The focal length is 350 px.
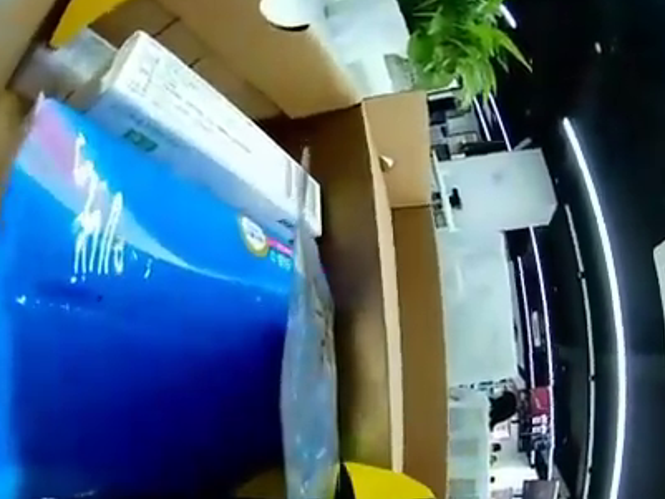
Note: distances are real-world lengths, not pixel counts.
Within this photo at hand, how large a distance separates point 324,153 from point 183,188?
10.2 cm

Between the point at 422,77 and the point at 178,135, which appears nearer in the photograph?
the point at 178,135

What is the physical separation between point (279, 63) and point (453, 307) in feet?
3.131

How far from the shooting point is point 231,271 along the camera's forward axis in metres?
0.110

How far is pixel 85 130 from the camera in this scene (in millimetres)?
71

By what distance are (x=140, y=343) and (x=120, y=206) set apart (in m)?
0.035

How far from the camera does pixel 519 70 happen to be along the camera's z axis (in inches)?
158.12

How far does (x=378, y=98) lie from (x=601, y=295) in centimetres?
424.0

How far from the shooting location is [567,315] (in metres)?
3.831

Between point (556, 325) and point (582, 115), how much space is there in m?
2.809

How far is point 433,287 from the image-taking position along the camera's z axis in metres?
0.303

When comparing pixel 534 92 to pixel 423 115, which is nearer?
pixel 423 115

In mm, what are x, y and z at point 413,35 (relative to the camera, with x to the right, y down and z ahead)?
(134, -358, 489)

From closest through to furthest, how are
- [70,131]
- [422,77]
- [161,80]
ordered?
1. [70,131]
2. [161,80]
3. [422,77]

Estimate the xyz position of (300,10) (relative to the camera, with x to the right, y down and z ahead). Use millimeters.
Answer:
(-41, -361, 432)

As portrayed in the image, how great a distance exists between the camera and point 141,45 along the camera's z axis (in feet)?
0.263

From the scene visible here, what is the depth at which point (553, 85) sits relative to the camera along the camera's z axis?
3.356 metres

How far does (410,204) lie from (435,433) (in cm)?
21.1

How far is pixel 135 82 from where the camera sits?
3.05 inches

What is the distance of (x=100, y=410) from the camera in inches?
2.31

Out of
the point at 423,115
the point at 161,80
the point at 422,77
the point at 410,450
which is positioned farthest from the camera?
the point at 422,77

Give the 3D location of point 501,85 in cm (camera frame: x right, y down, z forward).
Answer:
(252.1, -256.8, 442.7)

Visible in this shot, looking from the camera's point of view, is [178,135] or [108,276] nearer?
[108,276]
